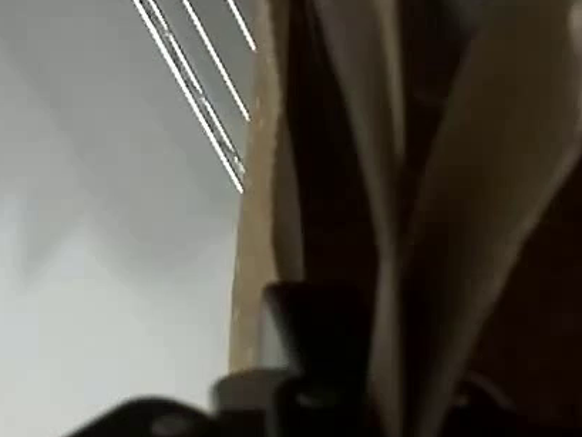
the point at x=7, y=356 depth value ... 0.713 m.
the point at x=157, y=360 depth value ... 0.885 m.
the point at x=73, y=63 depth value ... 0.888 m.
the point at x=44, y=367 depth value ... 0.748 m.
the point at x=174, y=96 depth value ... 1.038 m.
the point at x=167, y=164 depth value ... 0.989 m.
